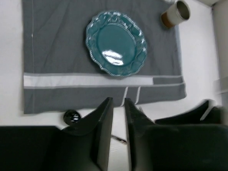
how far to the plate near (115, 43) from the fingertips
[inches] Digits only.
13.3
